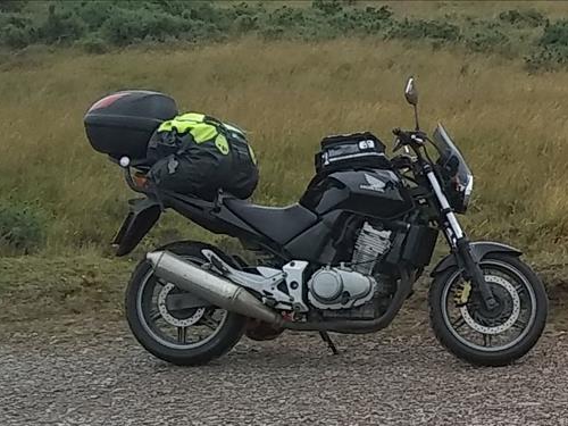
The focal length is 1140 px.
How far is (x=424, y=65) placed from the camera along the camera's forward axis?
1904 cm

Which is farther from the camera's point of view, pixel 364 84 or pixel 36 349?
pixel 364 84

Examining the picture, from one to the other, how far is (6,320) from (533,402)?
10.6ft

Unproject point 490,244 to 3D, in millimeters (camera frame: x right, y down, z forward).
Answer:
(967, 149, 5394)

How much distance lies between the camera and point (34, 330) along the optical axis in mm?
6322

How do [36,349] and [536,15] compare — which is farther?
[536,15]

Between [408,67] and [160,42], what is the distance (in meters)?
8.78

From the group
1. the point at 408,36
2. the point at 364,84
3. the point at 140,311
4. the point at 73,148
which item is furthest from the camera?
the point at 408,36

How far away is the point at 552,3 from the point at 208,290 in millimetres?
27790

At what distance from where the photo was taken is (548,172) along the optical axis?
32.6ft

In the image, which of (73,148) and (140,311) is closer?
(140,311)

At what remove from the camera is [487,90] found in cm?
1558

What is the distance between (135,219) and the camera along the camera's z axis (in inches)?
222

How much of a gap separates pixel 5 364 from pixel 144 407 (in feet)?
3.69

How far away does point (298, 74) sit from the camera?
18.4 m

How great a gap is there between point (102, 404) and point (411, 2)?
97.5 feet

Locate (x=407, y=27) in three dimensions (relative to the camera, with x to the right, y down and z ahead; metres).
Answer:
(2.64, -3.97, 24.59)

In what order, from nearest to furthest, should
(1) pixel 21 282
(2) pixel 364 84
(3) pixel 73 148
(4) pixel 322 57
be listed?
(1) pixel 21 282 → (3) pixel 73 148 → (2) pixel 364 84 → (4) pixel 322 57

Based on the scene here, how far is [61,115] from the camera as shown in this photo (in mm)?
14712

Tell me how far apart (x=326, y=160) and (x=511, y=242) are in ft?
9.77

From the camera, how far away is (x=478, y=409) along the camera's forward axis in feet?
15.1

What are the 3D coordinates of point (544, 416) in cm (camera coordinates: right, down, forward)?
(101, 79, 446)

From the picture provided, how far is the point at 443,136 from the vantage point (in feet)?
18.1
